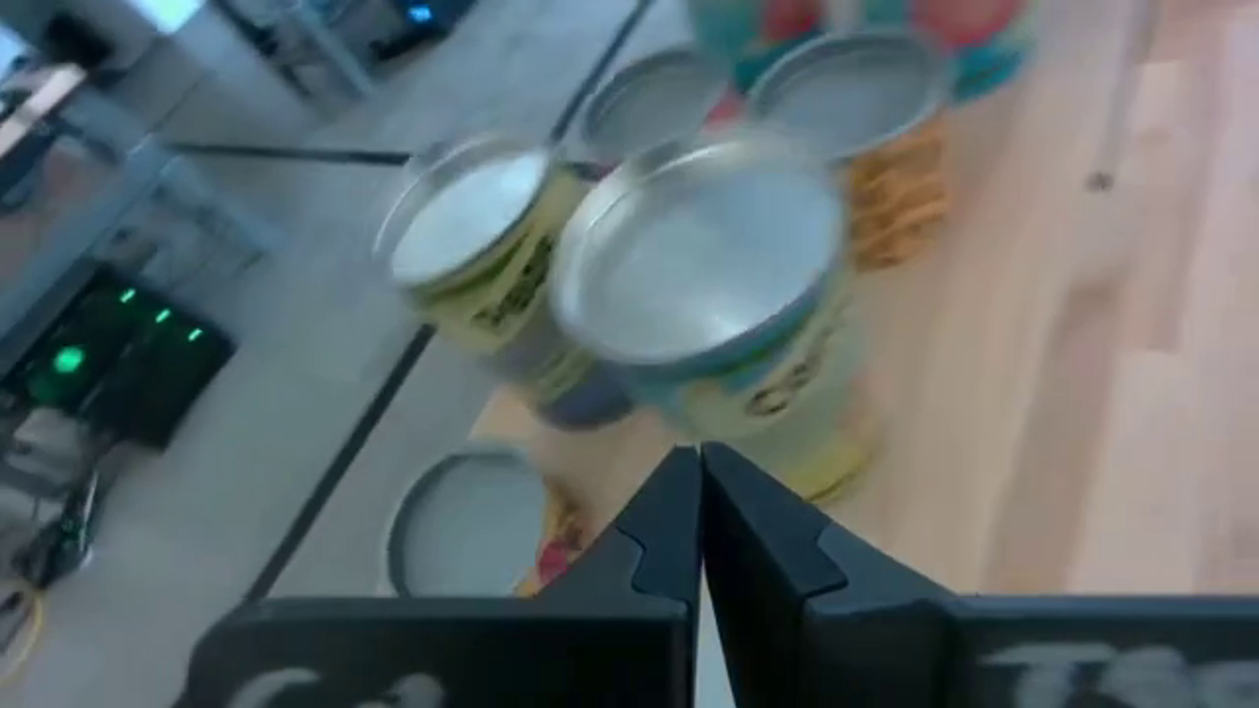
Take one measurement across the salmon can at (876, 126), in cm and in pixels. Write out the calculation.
True size ≈ 7.9 cm
Opposite edges: (816, 40), (943, 222)
Apparent size = √((943 − 816)² + (222 − 40)²) = 222 px
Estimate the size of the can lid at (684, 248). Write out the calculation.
True size ≈ 7.1 cm
Opposite edges: (552, 293), (839, 197)
Apparent size = √((839 − 552)² + (293 − 197)²) = 303 px
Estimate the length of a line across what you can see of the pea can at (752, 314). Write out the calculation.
True size ≈ 6.5 cm
Opposite edges: (573, 336), (850, 303)
Apparent size = √((850 − 573)² + (336 − 303)²) = 279 px
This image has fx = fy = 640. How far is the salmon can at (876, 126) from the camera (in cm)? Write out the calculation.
Depth = focal length × true size ÷ apparent size = 640 × 7.9 ÷ 222 = 22.8 cm
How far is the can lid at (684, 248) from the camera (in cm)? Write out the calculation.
Depth = focal length × true size ÷ apparent size = 640 × 7.1 ÷ 303 = 15.0 cm
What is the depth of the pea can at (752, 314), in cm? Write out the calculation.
Depth = focal length × true size ÷ apparent size = 640 × 6.5 ÷ 279 = 14.9 cm
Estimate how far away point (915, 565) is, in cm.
18.0
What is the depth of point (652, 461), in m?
0.234
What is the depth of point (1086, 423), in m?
0.315
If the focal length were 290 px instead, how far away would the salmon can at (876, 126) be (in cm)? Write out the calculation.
Depth = focal length × true size ÷ apparent size = 290 × 7.9 ÷ 222 = 10.3 cm
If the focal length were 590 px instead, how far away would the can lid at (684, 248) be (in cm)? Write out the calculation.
Depth = focal length × true size ÷ apparent size = 590 × 7.1 ÷ 303 = 13.8 cm
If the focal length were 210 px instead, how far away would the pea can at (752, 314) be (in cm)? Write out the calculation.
Depth = focal length × true size ÷ apparent size = 210 × 6.5 ÷ 279 = 4.9 cm
